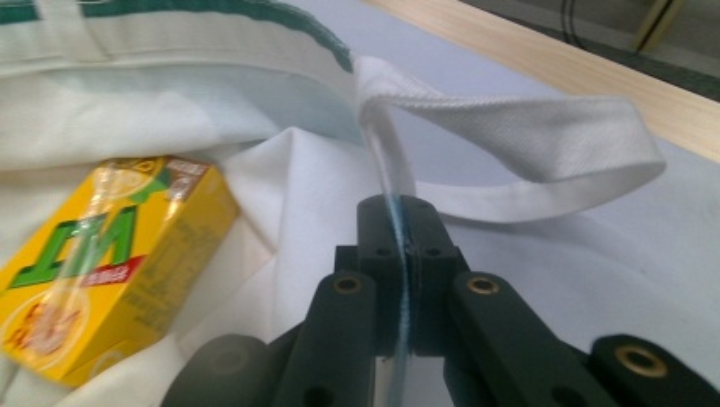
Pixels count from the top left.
> Which of these is closer to the viewer: the point at (576, 26) or the point at (185, 95)?
point at (185, 95)
> The point at (635, 272): less than 100 millimetres from camera? Write 1 for yes and 0 for no.
0
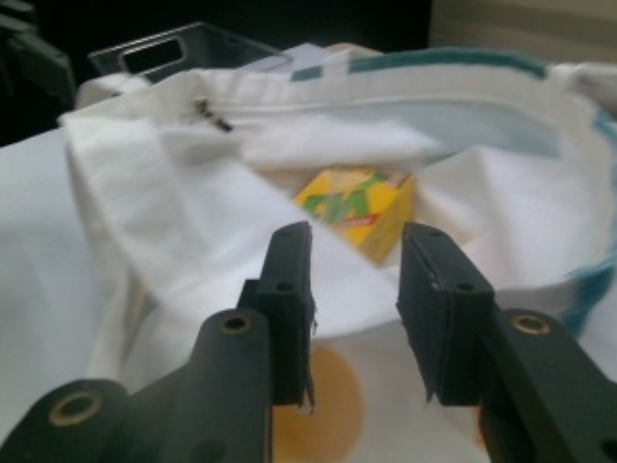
> Which of these is closer to the viewer: the point at (444, 413) or the point at (523, 176)?
point at (444, 413)
> The point at (174, 290): less than 270 millimetres from camera? Write 1 for yes and 0 for no.
1
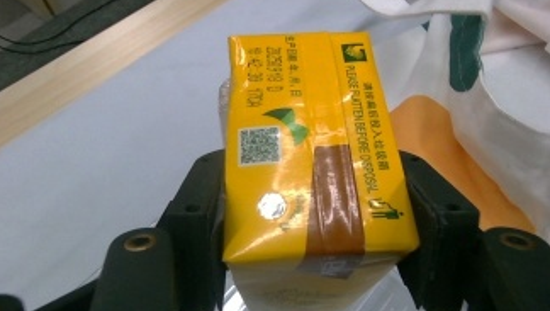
> Which of these is closer to the viewer: the point at (343, 133) or the point at (482, 157)?
point at (343, 133)
> The point at (157, 102): less than 200 millimetres from camera? Write 1 for yes and 0 for no.
0
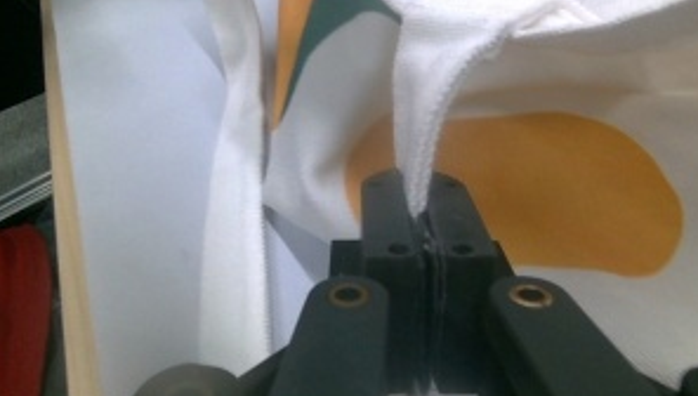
> Which of these is closer to the viewer: the point at (137, 119) or the point at (208, 210)?
point at (208, 210)
> The point at (670, 300): less than 65 millimetres from camera? Write 1 for yes and 0 for no.
0
